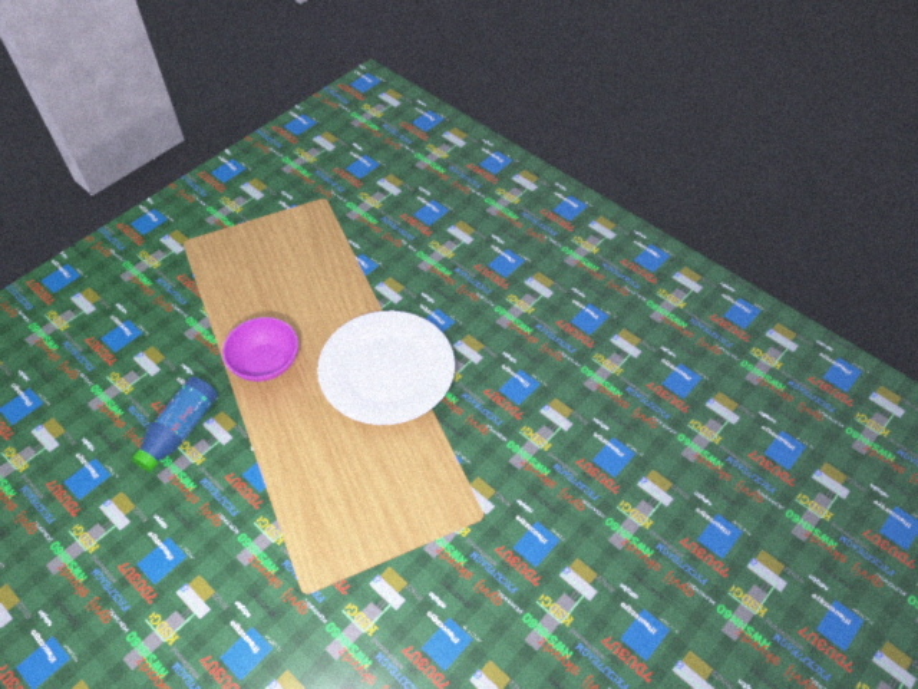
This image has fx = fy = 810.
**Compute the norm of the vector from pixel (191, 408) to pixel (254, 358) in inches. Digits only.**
4.9

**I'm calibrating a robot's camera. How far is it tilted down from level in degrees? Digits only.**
55

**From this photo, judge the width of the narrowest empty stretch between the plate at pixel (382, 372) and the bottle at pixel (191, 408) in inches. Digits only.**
5.4

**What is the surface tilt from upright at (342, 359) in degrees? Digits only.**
72

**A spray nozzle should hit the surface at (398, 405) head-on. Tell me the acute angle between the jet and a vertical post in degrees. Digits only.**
16

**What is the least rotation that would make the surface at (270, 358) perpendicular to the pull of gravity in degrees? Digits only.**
0

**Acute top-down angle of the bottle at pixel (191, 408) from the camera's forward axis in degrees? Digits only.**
26

